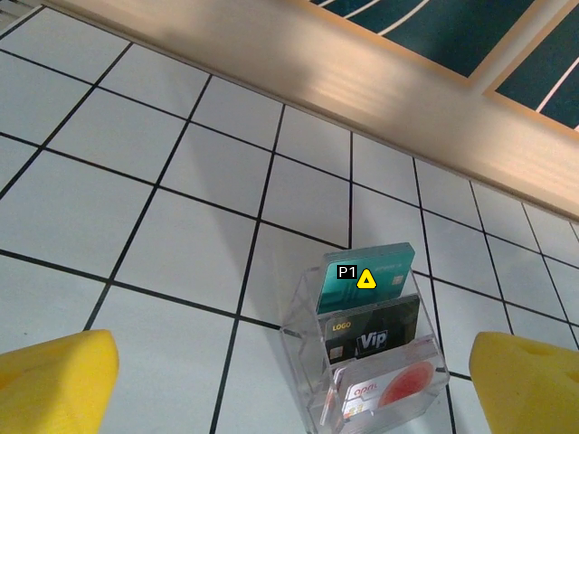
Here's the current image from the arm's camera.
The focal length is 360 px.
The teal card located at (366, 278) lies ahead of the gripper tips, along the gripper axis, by 6.2 inches.
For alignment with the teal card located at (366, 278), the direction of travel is right.
